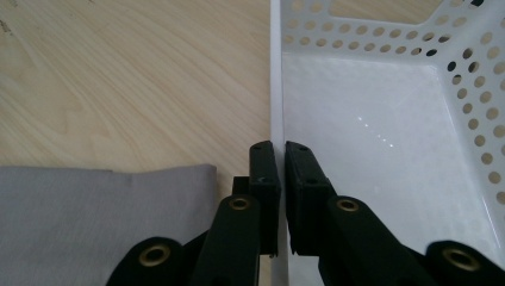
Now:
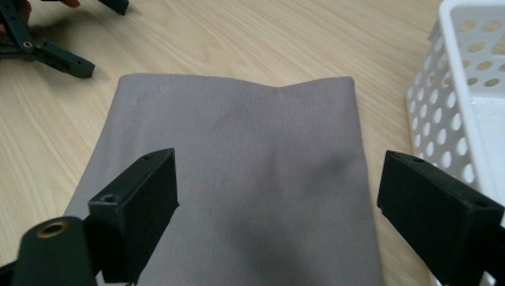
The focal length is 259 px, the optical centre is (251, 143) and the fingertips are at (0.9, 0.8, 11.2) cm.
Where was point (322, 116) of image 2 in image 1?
[171, 217]
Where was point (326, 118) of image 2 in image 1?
[175, 221]
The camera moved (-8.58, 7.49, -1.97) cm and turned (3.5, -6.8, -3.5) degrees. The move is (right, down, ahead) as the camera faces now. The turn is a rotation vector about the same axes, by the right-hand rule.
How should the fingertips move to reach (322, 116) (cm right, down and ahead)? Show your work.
In image 1: (171, 217)
Lens distortion: small
Corrected for the turn = (171, 217) rotated by (-3.5, 6.8, 3.5) degrees = (198, 228)
Shift in x = 198 - 322 = -124 px
Pixels from centre = 198 - 251 = -53 px
Depth = (focal length * move right - pixels from centre * move ahead) / shift = (259 * (-8.58) - (-53) * (-1.97)) / (-124) = (-2222.22 - 104.41) / (-124) = -2326.63 / (-124) = 18.8 cm
Right of the camera = (x - centre x) * depth / focal length = (322 - 251) * 18.8 / 259 = 5.2 cm
Down from the camera = (y - centre y) * depth / focal length = (116 - 143) * 18.8 / 259 = -2.0 cm
From the fingertips = (right, down, depth) - fingertips = (5.2, -2.0, 18.8) - (0.9, 0.8, 11.2) = (4.3, -2.8, 7.6) cm
Between the fingers? no
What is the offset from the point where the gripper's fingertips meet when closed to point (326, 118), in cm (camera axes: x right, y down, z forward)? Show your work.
In image 1: (175, 221)
Lens distortion: small
Corrected for the turn = (175, 221) rotated by (-3.5, 6.8, 3.5) degrees = (201, 232)
Shift in x = 201 - 326 = -125 px
Pixels from centre = 201 - 251 = -50 px
Depth = (focal length * move right - pixels from centre * move ahead) / shift = (259 * (-8.58) - (-50) * (-1.97)) / (-125) = (-2222.22 - 98.5) / (-125) = -2320.72 / (-125) = 18.6 cm
Right of the camera = (x - centre x) * depth / focal length = (326 - 251) * 18.6 / 259 = 5.4 cm
Down from the camera = (y - centre y) * depth / focal length = (118 - 143) * 18.6 / 259 = -1.8 cm
From the fingertips = (right, down, depth) - fingertips = (5.4, -1.8, 18.6) - (0.9, 0.8, 11.2) = (4.5, -2.6, 7.4) cm
Between the fingers? no
